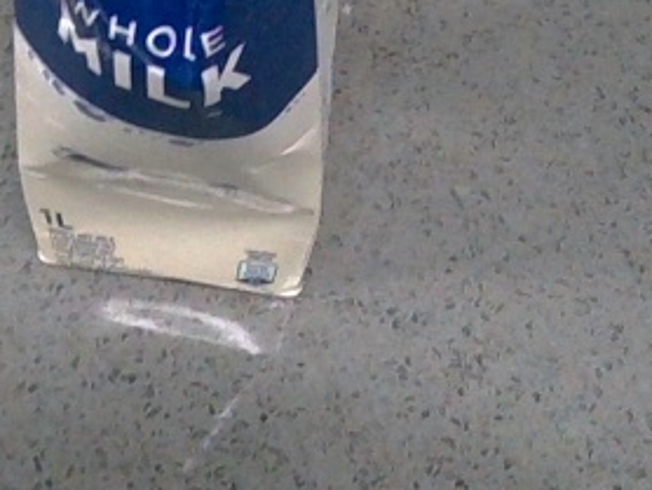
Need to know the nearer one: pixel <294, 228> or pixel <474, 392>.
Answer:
Pixel <294, 228>.
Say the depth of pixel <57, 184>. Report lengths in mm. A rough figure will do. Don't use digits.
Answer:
Two hundred eleven millimetres.
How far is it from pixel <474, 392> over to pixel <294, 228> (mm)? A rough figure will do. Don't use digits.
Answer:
Seventy-three millimetres.
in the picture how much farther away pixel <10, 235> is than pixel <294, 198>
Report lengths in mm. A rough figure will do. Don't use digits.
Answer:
Fifty-four millimetres.
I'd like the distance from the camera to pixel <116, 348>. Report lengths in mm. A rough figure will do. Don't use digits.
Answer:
Two hundred forty-eight millimetres.
